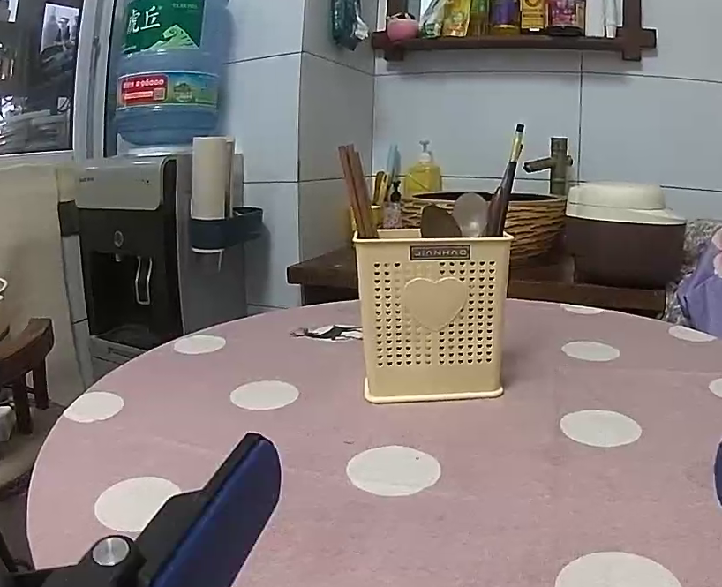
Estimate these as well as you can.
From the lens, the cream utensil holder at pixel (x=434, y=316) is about 48.9 cm away.
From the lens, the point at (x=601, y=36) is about 115.3 cm away.
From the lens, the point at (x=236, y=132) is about 127.5 cm away.
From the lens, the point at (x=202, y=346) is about 68.8 cm away.
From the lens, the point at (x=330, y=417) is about 48.9 cm away.
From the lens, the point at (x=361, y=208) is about 52.9 cm away.
